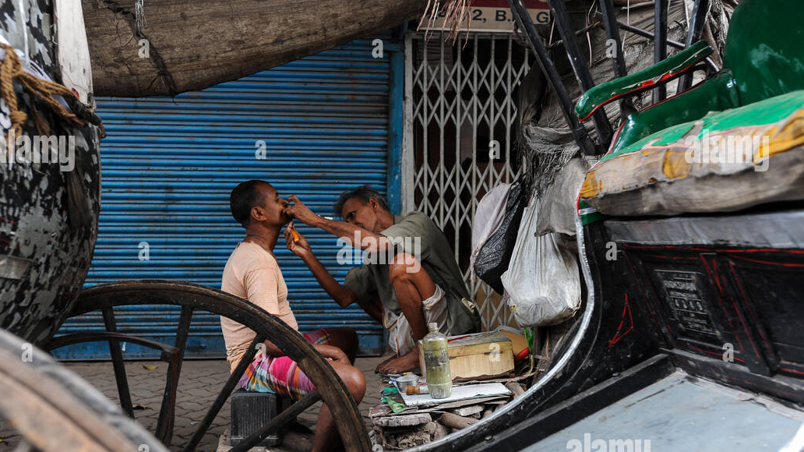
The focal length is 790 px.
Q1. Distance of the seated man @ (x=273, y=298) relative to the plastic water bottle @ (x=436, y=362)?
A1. 62.0 centimeters

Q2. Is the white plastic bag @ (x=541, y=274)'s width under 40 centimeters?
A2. yes

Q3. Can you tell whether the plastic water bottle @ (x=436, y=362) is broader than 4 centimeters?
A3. yes

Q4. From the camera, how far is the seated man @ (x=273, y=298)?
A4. 278.1 centimeters

